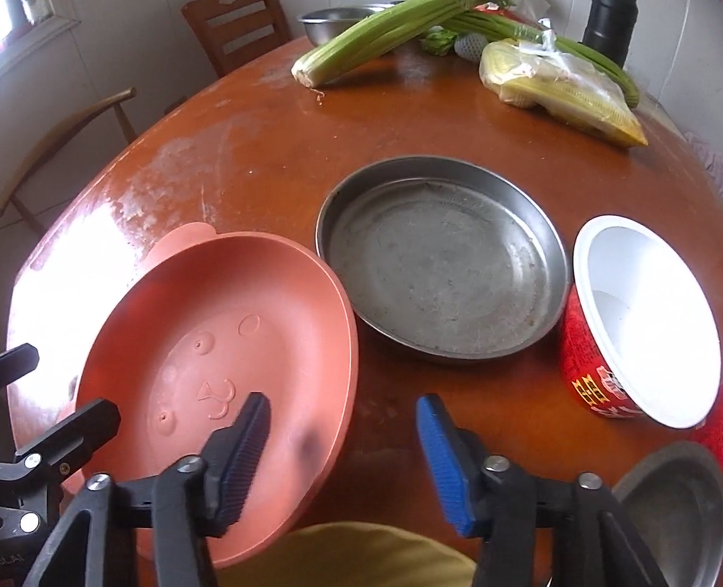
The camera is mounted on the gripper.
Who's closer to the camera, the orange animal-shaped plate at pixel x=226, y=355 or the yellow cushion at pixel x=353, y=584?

yellow cushion

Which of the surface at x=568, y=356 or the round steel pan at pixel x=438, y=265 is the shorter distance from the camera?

surface at x=568, y=356

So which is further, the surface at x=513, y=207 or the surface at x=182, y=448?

surface at x=513, y=207

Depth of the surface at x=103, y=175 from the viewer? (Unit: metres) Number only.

0.263

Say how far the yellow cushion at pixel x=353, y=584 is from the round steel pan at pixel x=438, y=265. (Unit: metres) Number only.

0.161

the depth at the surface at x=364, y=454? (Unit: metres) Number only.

0.127

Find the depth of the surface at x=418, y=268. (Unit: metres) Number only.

0.176

